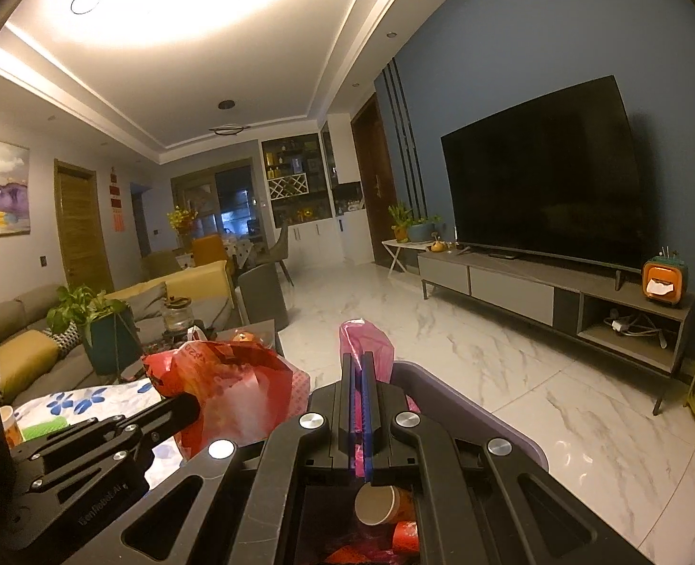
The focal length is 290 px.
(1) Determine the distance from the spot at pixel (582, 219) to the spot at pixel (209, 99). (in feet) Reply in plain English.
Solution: Straight line: 12.8 ft.
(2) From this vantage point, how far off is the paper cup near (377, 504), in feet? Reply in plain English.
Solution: 1.0 ft from the camera.
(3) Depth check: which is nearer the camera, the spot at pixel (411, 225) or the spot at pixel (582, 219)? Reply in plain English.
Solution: The spot at pixel (582, 219), it seems.
